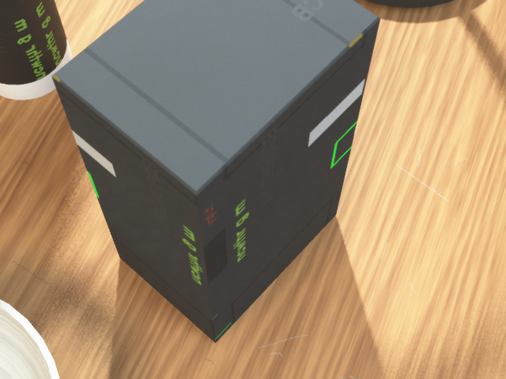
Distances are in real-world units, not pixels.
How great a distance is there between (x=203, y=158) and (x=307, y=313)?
168mm

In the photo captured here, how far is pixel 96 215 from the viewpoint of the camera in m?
0.426

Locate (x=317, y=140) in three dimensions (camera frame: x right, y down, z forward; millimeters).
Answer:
(25, -19, 315)

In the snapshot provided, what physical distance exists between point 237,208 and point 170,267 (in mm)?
70

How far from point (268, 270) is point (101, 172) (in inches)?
4.19

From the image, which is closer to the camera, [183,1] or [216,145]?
[216,145]

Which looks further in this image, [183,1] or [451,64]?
[451,64]

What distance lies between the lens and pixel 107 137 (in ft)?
0.904

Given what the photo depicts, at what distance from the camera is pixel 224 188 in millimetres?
266

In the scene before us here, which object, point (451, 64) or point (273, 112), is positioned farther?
point (451, 64)

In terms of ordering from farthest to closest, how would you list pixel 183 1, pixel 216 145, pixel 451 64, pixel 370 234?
pixel 451 64 → pixel 370 234 → pixel 183 1 → pixel 216 145

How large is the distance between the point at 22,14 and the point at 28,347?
0.532 feet

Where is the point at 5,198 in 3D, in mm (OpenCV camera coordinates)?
(-132, 5, 430)

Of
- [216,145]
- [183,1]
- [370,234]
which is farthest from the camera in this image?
[370,234]

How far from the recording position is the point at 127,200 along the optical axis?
0.317 m

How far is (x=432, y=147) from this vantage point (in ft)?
1.461

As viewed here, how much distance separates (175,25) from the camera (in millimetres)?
279

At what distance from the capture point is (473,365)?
39.0 centimetres

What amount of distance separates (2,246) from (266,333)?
5.64 inches

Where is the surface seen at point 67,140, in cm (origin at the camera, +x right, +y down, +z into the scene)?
(-10.2, -2.7, 44.6)

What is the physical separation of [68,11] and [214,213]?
261mm

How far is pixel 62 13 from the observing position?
48.6 cm

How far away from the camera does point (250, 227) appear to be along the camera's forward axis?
31.7 centimetres
